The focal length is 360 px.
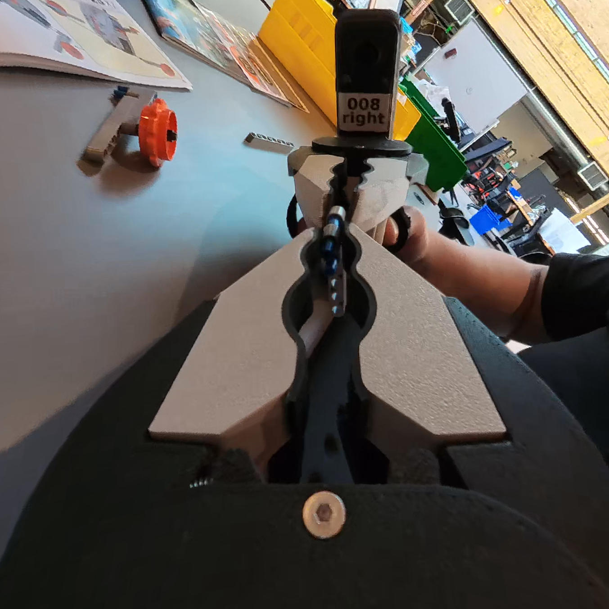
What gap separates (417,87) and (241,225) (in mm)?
1827

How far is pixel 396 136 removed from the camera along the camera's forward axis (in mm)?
555

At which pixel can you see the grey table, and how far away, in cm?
(20, 274), 15.1 cm

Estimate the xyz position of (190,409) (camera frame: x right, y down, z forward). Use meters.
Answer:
(-0.021, 0.019, 0.074)

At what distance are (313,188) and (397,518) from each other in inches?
5.90

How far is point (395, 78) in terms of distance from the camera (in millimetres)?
234

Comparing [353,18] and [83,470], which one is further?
[353,18]

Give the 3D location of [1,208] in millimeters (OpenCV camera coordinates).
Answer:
(-124, -42, 158)

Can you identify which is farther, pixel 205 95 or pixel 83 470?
pixel 205 95

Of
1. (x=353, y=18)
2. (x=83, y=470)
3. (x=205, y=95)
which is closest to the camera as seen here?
(x=83, y=470)

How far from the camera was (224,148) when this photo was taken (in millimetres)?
302

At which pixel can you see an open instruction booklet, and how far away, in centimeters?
[20, 17], 20.4 centimeters

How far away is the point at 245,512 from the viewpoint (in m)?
0.055

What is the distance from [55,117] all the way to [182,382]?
0.202 m

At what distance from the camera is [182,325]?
0.302 feet

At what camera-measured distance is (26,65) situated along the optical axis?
19.6 cm

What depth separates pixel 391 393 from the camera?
0.072 m

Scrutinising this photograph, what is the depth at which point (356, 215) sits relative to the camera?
0.155m

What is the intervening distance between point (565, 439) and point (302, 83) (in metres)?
0.638

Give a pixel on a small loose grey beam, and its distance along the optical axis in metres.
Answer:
(268, 141), 0.352 metres
